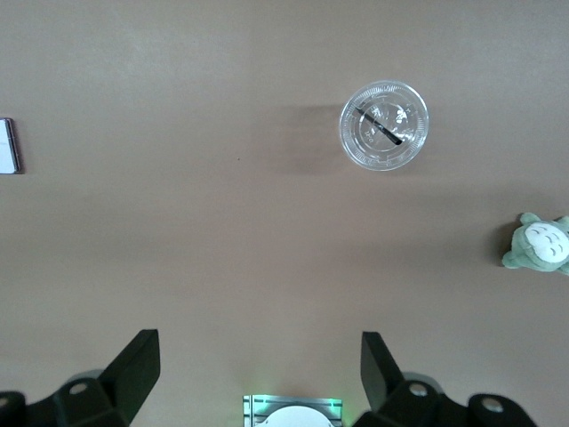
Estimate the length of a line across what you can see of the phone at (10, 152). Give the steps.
Physical span ≈ 8.5 cm
Endpoints: (10, 119), (10, 173)
Span in pixels = 173 - 119 = 54 px
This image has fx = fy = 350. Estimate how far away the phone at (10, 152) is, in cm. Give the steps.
Depth = focal length * physical span / span in pixels = 350 * 8.5 / 54 = 55.1 cm
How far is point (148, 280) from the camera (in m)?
0.612
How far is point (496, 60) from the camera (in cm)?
48.2
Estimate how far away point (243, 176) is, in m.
0.548
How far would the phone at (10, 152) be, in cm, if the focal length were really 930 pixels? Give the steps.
Depth = focal length * physical span / span in pixels = 930 * 8.5 / 54 = 146.4 cm
